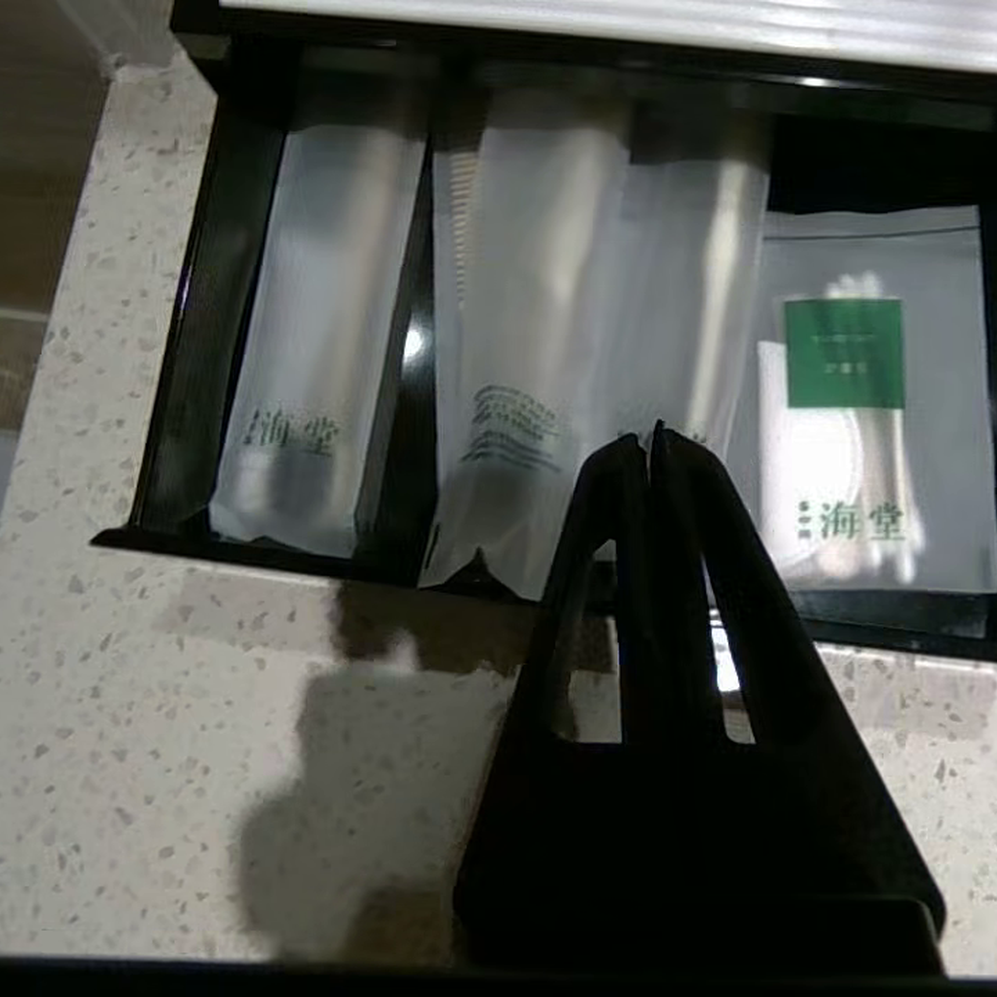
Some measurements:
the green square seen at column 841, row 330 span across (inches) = 1.1
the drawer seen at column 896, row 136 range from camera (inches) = 8.2
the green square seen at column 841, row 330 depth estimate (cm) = 22.2
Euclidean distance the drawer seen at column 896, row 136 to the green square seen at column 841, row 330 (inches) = 1.8
